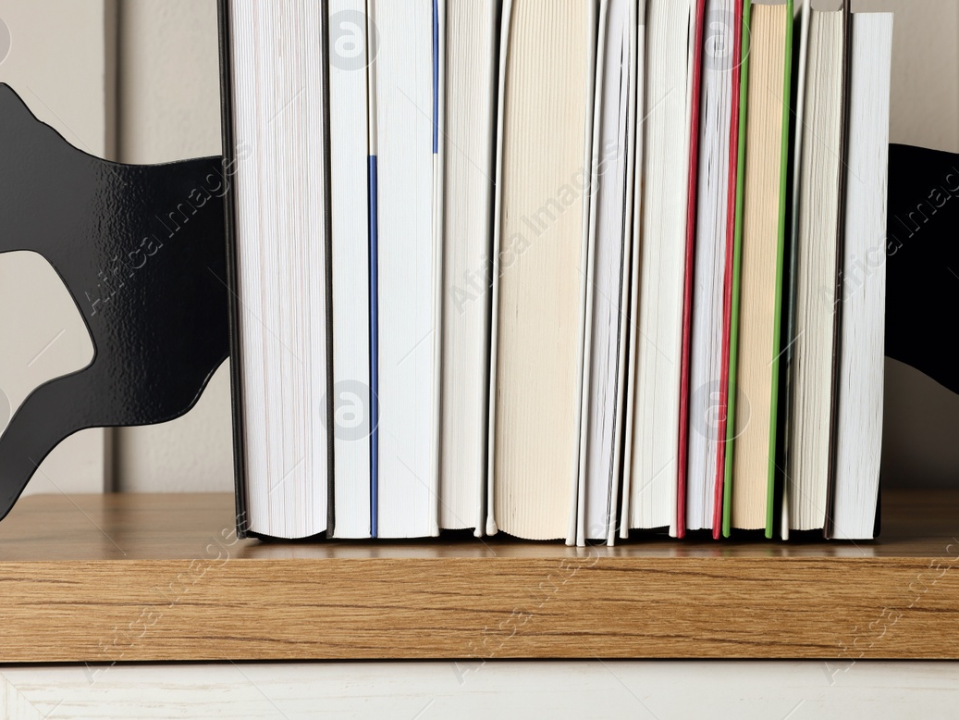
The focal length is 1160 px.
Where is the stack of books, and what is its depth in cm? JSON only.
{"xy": [542, 246], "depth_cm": 43.2}
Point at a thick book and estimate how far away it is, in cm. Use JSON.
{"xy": [278, 217], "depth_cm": 43.5}
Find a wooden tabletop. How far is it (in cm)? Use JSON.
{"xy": [532, 594], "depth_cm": 40.0}
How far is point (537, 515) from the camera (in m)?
0.43
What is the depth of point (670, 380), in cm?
43.1
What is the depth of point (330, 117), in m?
0.43
